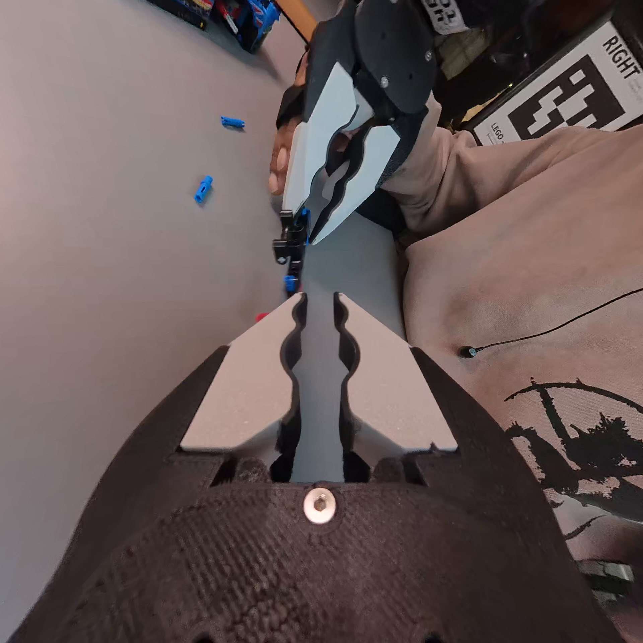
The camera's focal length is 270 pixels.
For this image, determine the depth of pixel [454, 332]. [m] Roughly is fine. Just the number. 0.28
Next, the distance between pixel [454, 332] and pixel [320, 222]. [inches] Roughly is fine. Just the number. 7
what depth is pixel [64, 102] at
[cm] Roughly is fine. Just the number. 14
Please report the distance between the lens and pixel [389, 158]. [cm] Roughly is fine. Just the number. 21
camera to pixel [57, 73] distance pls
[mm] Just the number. 141
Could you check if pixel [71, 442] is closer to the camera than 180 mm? Yes.
